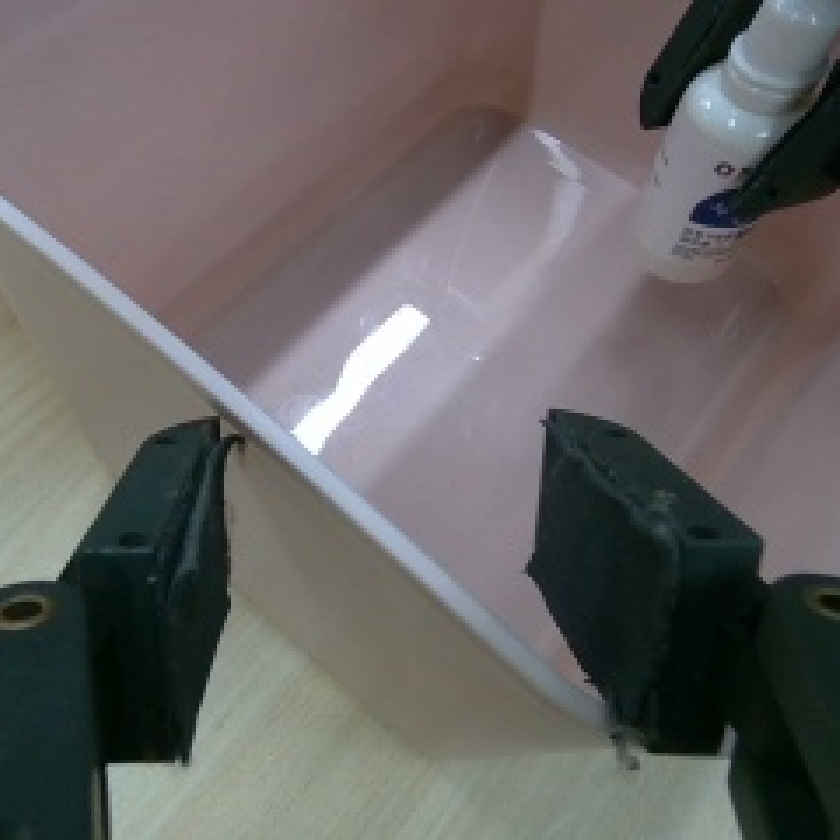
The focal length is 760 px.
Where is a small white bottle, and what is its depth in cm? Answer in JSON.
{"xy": [743, 99], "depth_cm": 16.9}
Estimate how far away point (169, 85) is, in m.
0.194
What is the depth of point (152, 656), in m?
0.072
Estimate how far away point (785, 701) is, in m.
0.062
